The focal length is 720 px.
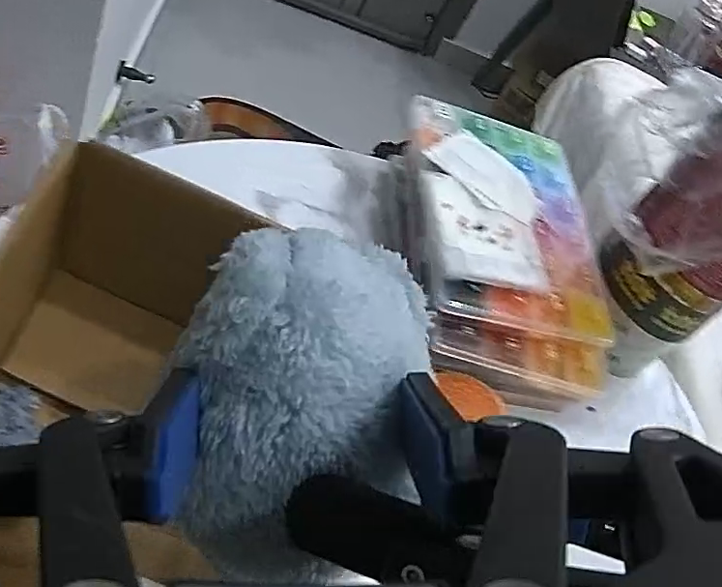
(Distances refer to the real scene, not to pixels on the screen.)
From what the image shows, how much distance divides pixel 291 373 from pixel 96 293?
252mm

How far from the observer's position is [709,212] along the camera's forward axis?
38.7 centimetres

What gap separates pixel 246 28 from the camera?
68.32 inches

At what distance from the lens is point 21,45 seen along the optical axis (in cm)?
96.1

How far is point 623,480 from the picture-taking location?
9.6cm

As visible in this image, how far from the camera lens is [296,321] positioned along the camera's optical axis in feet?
0.496

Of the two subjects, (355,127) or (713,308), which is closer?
(713,308)

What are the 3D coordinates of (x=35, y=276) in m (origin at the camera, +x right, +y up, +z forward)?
(-0.154, 0.006, 0.317)

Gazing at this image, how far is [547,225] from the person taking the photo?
473mm

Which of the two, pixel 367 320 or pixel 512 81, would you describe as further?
pixel 512 81

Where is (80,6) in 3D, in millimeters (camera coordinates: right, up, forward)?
(-397, 405, 908)

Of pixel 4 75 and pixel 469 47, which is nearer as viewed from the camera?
pixel 4 75

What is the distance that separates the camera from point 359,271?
16.3 centimetres

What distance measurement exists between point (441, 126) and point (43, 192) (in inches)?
11.66

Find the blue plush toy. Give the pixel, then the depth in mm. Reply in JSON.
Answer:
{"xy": [303, 346], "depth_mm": 148}

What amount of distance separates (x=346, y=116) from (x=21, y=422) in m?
1.484

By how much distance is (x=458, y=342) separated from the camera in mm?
409

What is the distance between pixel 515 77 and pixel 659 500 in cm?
187.4
